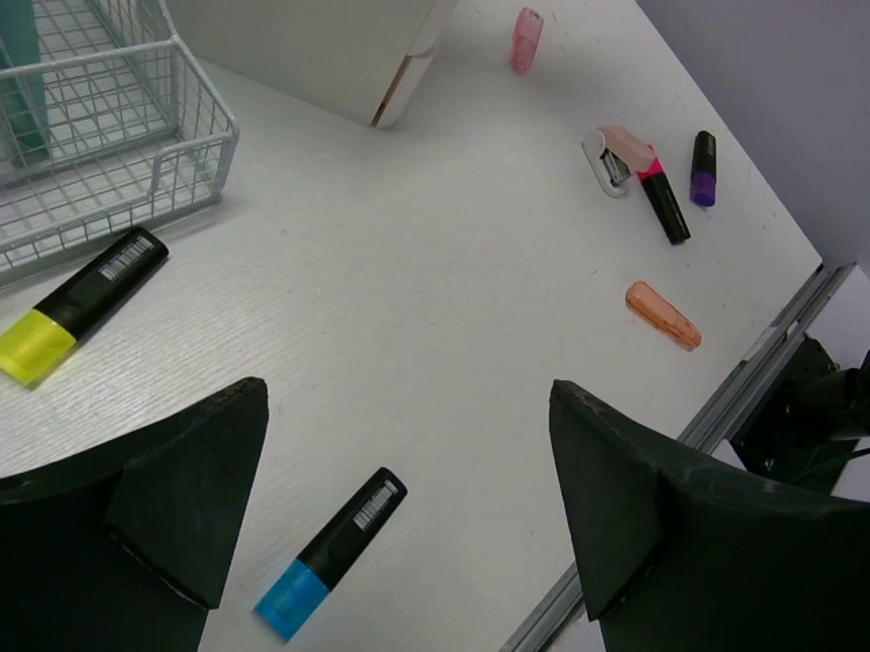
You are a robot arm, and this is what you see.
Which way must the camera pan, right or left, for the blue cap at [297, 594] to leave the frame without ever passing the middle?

right

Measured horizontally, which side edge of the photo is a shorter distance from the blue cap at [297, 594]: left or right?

left

